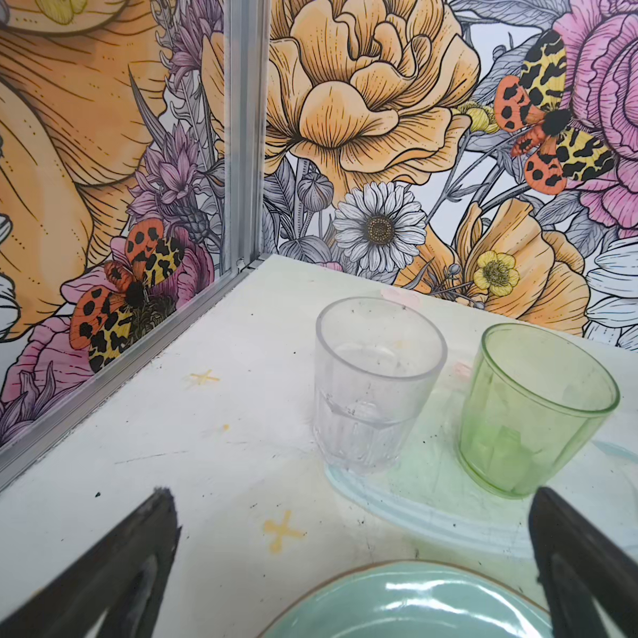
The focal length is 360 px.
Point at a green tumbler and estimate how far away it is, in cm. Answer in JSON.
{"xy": [539, 435], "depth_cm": 21.1}
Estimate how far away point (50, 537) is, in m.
0.183
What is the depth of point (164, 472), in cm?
22.2
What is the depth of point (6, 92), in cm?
21.3
